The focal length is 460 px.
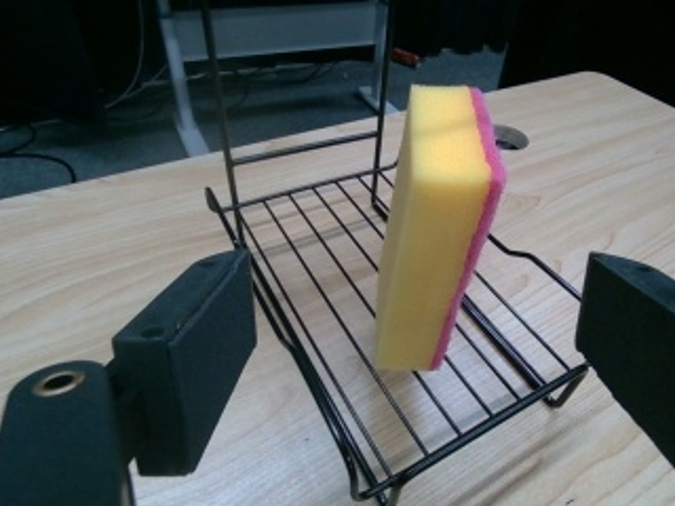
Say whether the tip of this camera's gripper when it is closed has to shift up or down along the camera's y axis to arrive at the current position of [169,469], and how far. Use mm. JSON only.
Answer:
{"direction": "down", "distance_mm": 26}

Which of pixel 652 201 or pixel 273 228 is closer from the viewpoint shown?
pixel 273 228

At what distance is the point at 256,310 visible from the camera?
10.97 inches

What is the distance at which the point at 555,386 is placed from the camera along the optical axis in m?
0.196

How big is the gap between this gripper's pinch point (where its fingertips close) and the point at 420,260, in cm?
5.1

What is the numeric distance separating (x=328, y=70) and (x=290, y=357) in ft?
6.322

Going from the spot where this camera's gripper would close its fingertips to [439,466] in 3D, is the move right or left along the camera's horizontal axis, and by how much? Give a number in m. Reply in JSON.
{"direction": "right", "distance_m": 0.031}

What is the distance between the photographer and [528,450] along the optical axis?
222mm

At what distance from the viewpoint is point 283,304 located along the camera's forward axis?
0.281m

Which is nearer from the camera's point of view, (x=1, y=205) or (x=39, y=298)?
(x=39, y=298)

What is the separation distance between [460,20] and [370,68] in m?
0.556

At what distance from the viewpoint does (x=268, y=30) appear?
1408 millimetres

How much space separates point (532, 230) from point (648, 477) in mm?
181

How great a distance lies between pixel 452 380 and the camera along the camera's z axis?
0.248m

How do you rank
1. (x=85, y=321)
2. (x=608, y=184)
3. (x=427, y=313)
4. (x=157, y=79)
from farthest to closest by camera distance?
(x=157, y=79) > (x=608, y=184) > (x=85, y=321) > (x=427, y=313)

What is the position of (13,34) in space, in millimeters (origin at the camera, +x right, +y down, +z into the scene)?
(-838, -568, 1240)

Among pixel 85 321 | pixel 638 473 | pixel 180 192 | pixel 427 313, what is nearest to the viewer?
pixel 427 313

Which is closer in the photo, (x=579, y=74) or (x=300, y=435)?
(x=300, y=435)

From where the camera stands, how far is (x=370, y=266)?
30.8 cm

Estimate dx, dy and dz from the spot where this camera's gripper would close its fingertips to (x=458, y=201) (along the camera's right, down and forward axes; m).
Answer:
(0.020, -0.023, 0.030)

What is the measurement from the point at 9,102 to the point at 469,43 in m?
1.931

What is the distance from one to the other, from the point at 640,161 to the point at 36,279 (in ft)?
1.652

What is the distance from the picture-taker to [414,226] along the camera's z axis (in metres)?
0.151

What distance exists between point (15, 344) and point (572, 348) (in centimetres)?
31.4

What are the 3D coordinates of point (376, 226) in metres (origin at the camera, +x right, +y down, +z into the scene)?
(0.029, -0.019, 0.336)

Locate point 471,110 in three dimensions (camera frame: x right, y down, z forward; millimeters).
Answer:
(50, -53, 167)

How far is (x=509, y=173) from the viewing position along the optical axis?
394 mm
